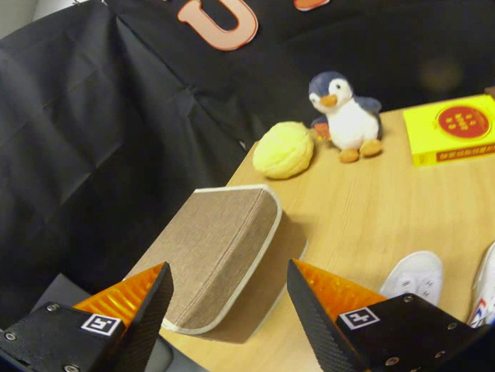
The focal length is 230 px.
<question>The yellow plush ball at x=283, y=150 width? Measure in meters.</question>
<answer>0.156 m wide.</answer>
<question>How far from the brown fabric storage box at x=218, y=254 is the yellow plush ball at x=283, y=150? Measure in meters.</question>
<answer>Estimated: 0.359 m.</answer>
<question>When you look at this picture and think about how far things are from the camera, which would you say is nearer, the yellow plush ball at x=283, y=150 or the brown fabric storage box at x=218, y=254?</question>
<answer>The brown fabric storage box.</answer>
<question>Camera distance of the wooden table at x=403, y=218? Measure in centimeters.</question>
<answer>That's 30.4 cm.</answer>
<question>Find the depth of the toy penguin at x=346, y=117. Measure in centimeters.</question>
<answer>46.5 cm from the camera.</answer>
